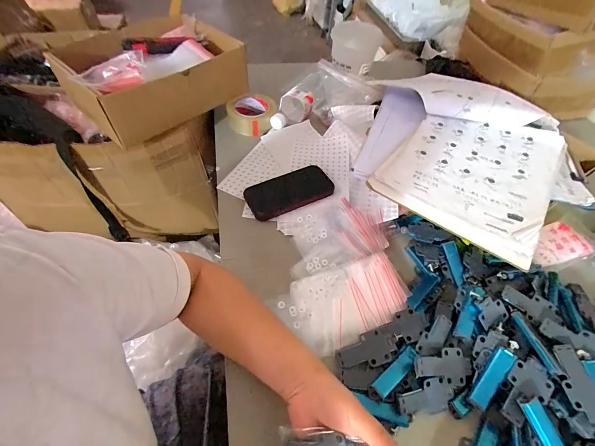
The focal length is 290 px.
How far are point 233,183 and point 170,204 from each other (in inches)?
10.21

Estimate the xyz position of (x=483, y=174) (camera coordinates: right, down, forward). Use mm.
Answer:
(289, -76, 457)

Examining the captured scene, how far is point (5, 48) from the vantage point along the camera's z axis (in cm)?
80.7

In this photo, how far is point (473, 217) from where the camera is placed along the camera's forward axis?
1.309ft

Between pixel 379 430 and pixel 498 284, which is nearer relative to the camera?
pixel 379 430

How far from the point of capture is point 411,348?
388mm

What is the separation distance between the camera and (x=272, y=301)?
0.43 m

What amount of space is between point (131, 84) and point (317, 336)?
0.53 metres

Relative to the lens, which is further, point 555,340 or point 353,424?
point 555,340

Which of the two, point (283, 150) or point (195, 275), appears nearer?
point (195, 275)

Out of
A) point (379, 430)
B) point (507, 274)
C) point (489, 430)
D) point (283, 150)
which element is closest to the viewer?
point (379, 430)

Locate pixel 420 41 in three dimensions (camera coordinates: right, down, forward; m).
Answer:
(0.449, -0.666, 1.077)

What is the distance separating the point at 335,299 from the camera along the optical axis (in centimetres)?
43.3

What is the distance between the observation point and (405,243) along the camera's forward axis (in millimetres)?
504

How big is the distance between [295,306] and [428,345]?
181 mm

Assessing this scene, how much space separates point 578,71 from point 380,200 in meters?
0.56

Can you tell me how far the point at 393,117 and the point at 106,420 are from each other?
568 mm

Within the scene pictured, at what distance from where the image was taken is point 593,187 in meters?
0.65

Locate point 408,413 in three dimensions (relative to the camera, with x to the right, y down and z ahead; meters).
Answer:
(0.132, 0.228, 0.351)

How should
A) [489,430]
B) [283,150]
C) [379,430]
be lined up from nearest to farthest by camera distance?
[379,430] → [489,430] → [283,150]

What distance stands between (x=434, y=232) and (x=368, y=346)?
23.5 cm

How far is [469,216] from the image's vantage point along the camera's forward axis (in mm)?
400

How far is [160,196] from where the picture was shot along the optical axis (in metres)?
0.72
